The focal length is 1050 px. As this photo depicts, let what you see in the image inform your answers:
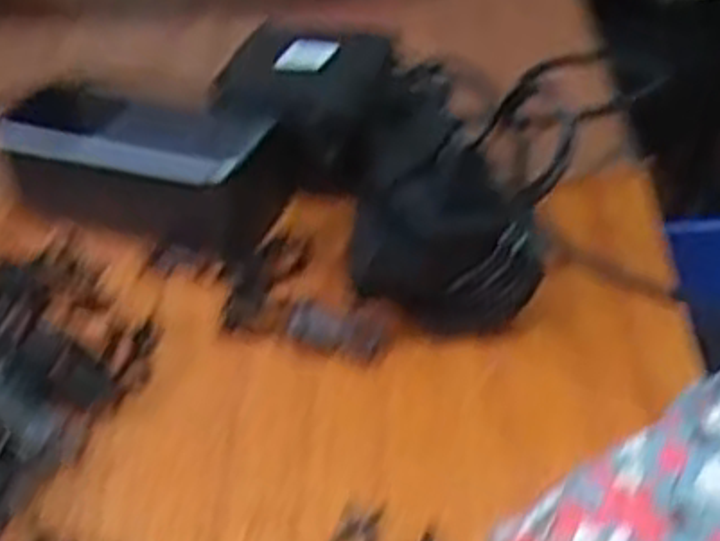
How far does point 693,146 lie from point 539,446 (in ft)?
2.242

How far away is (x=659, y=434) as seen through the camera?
0.294 meters

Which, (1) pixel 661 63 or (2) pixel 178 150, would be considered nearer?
(2) pixel 178 150

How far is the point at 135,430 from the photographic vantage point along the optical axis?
415mm

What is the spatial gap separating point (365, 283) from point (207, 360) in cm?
7.3

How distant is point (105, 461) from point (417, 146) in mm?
176

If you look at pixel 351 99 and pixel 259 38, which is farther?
pixel 259 38

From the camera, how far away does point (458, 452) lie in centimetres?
39.3

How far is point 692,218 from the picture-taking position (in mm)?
996

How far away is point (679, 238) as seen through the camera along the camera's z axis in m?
1.001

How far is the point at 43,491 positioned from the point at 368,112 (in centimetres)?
20.0

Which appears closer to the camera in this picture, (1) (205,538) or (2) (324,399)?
(1) (205,538)

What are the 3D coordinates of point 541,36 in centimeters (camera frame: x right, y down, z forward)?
(12.0, -15.4, 69.5)

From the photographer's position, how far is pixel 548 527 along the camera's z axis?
0.283 meters

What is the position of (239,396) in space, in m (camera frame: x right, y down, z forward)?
(-0.048, 0.051, 0.427)

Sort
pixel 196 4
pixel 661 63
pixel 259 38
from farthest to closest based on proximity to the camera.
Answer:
1. pixel 661 63
2. pixel 196 4
3. pixel 259 38

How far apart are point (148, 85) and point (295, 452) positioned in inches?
11.94

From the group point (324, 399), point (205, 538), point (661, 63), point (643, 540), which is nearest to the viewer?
point (643, 540)

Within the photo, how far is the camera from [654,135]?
0.981 metres

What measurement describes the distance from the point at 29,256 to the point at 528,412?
252 mm

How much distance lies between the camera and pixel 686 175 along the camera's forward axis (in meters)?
1.016

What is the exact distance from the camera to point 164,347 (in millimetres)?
453

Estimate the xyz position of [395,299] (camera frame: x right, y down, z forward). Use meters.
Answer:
(0.015, 0.012, 0.441)
